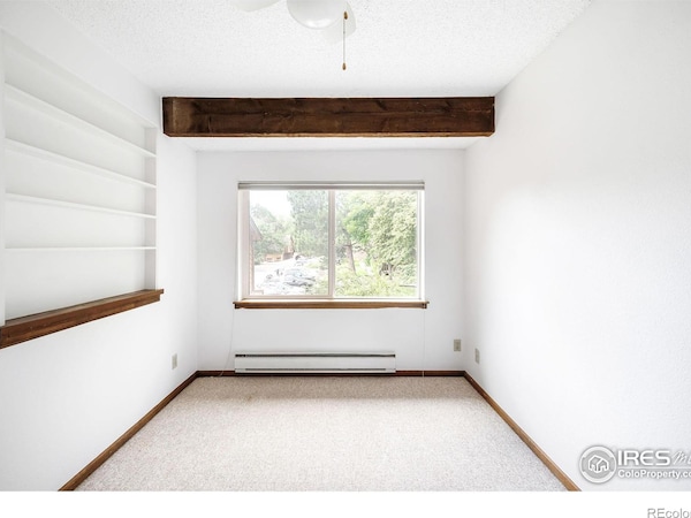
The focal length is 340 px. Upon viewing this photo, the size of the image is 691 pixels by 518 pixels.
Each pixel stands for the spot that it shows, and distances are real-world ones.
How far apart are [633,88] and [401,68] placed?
4.30 feet

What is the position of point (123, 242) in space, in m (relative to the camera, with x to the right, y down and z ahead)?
(-1.52, -0.12, 2.38)

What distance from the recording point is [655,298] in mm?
1299

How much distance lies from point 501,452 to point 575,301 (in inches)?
43.0

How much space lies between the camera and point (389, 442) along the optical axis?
7.37 ft

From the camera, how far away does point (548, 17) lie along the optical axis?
1.74m

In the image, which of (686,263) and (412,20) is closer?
(686,263)

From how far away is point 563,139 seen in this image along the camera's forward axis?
6.00ft

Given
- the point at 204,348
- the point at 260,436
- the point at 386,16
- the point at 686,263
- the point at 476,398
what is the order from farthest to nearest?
the point at 204,348
the point at 476,398
the point at 260,436
the point at 386,16
the point at 686,263

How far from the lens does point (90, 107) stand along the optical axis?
82.2 inches

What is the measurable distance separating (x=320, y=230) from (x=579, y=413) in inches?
99.1

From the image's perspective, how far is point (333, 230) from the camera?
11.4 feet

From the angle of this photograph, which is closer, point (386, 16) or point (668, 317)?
point (668, 317)

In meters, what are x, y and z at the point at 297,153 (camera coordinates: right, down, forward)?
(-0.47, -1.04, 3.37)

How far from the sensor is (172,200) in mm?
2877

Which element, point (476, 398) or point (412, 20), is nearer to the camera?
point (412, 20)

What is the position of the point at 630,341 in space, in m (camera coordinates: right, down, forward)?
(1.20, 0.35, 1.41)

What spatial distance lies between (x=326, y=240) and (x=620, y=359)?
2530mm

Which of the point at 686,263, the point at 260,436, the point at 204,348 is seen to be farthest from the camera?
the point at 204,348

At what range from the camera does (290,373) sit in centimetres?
334

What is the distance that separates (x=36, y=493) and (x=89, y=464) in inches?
77.1

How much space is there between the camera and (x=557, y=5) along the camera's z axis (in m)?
1.66

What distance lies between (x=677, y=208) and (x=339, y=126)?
215 centimetres
